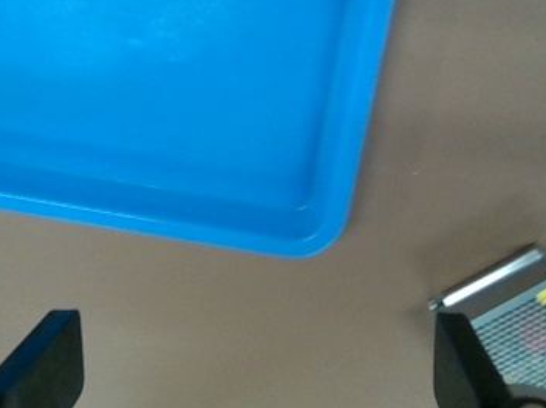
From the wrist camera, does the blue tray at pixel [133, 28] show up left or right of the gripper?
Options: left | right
left
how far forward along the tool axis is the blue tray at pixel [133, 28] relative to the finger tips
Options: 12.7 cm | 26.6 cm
26.6 cm
